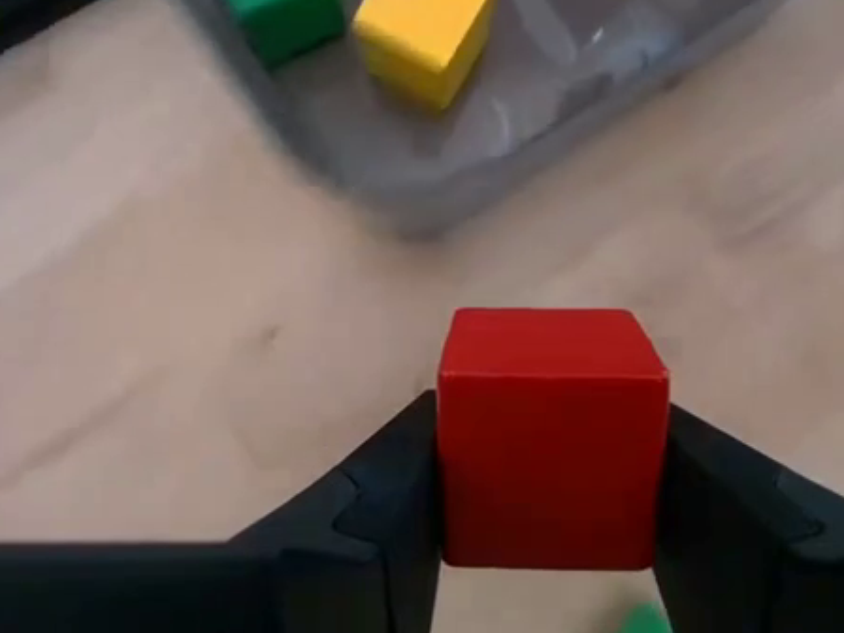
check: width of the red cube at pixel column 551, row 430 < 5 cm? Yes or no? yes
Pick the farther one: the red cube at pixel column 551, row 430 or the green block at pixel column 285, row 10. the green block
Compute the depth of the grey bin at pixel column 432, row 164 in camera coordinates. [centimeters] about 20.3 cm
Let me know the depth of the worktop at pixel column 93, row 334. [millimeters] about 189 mm
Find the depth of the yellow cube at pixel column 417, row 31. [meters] about 0.170 m
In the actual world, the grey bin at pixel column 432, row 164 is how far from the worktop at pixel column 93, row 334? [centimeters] about 12.0 cm
